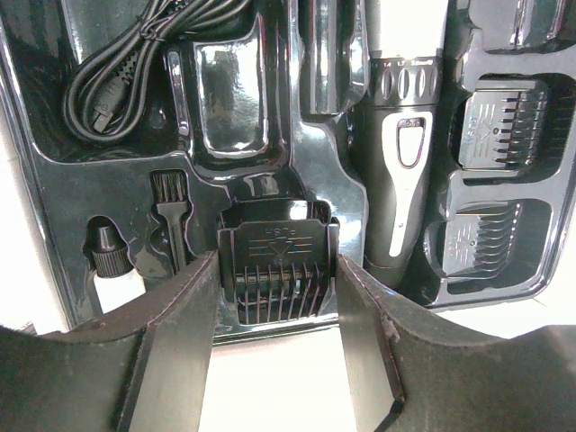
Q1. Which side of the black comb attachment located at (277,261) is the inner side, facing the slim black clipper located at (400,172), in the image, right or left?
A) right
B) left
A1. A)

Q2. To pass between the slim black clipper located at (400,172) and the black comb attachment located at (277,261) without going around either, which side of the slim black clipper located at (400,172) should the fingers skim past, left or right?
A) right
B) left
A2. B)

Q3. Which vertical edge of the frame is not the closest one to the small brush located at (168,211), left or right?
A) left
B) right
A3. B)

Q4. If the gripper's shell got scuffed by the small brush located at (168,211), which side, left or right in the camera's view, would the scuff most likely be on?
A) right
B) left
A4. B)

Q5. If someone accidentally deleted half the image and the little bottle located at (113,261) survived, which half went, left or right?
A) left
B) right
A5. B)

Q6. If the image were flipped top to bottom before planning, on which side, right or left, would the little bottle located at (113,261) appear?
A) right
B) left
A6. B)

